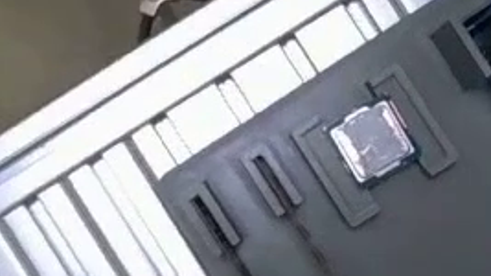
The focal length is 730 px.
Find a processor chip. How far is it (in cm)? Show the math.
Pixel: (374, 144)
Edge pixels: (356, 109), (388, 172)
Size in the image = √((388 - 356)² + (172 - 109)²) = 71 px
Real size ≈ 3.5 cm
Distance from the camera = focal length · real size / size in the image = 730 · 3.5 / 71 = 36.0 cm
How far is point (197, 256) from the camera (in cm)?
37.7
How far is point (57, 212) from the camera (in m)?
0.378
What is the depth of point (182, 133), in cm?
37.9
